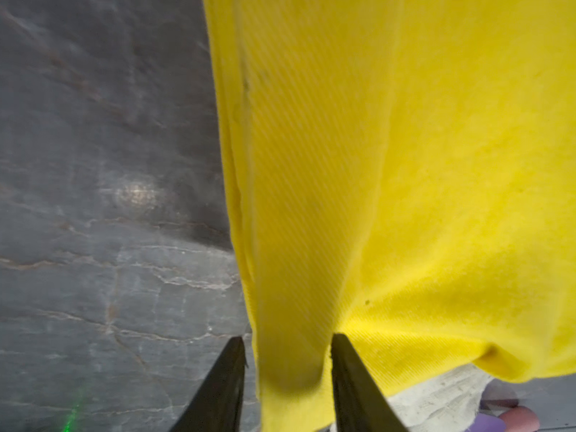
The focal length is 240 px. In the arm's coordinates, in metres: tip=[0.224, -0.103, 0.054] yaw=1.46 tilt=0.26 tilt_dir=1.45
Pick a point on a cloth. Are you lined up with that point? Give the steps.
Cloth: pixel (421, 128)
Where the gripper would land: (281, 350)
Error right in the picture ~ 0.057 m
Error up in the picture ~ 0.074 m
Picture right, in the arm's axes = (cos(yaw), sin(yaw)) = (cos(1.46), sin(1.46)) = (0.111, 0.994)
Picture up, in the arm's axes = (-sin(yaw), cos(yaw)) = (-0.994, 0.111)
Move = error right * picture right + error up * picture up = 0.057 * (0.111, 0.994) + 0.074 * (-0.994, 0.111) = (-0.067, 0.065) m
Target = tip + move = (0.224, -0.103) + (-0.067, 0.065) = (0.157, -0.038) m
Length of the move = sqrt((-0.067)**2 + 0.065**2) = 0.093 m
Lined up (within 0.02 m)? 0.093 >= 0.02, so no
